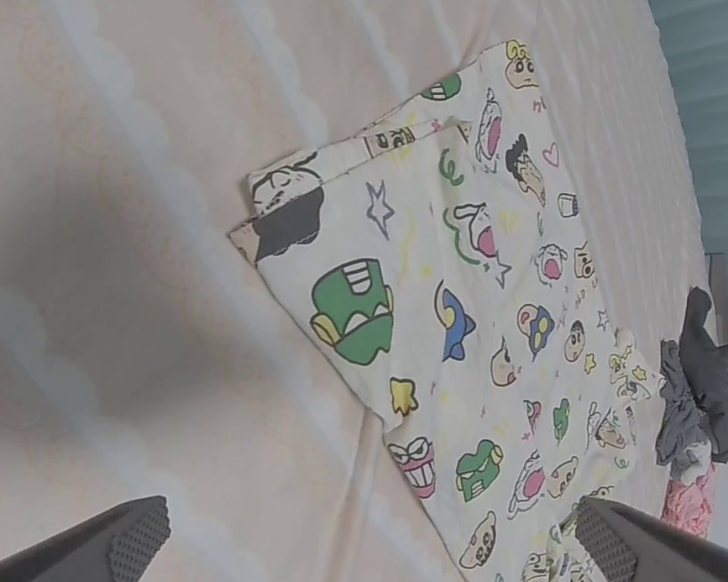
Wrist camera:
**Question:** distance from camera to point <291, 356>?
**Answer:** Roughly 20 centimeters

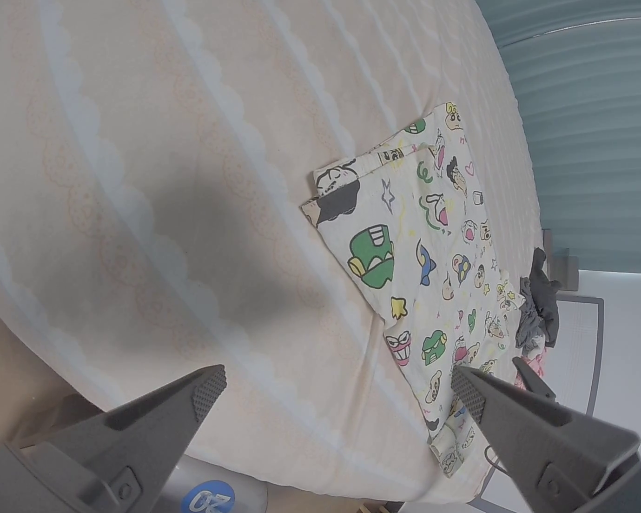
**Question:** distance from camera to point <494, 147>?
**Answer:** Roughly 46 centimeters

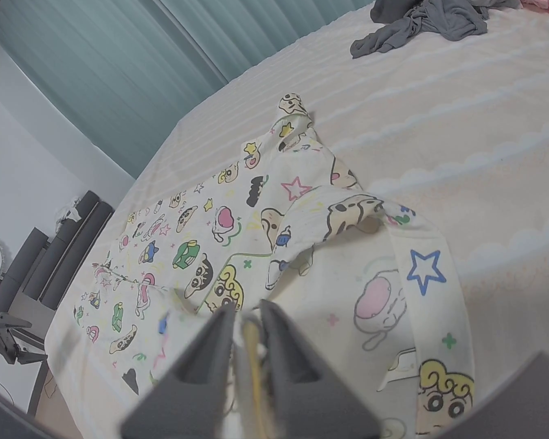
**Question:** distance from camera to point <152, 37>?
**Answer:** Roughly 97 centimeters

